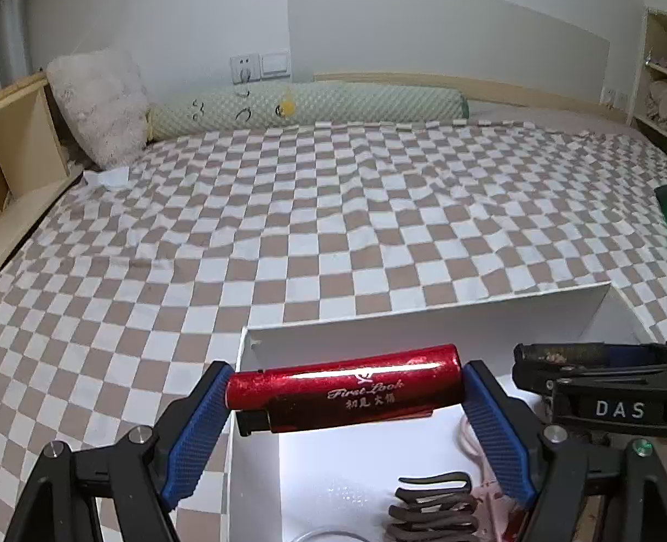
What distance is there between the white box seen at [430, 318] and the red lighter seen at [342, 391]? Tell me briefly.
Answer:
Roughly 13.2 centimeters in a straight line.
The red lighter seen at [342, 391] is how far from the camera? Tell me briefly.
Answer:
Looks like 10.5 centimeters.
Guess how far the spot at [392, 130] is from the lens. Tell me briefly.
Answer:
Close to 75.4 centimeters.
